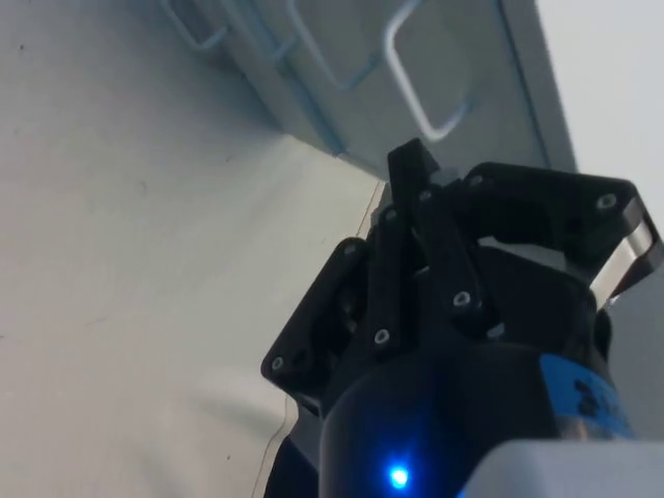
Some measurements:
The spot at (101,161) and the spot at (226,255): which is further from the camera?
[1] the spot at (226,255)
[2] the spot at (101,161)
1

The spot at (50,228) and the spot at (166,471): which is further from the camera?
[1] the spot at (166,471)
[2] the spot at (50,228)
1

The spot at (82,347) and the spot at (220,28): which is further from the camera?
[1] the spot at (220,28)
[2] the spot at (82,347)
2

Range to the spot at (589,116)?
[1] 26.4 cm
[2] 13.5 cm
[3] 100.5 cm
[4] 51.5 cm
1

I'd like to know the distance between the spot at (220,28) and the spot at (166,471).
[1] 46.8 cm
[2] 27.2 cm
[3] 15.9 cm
1

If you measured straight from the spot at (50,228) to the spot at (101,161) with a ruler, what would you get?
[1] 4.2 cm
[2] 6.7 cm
2

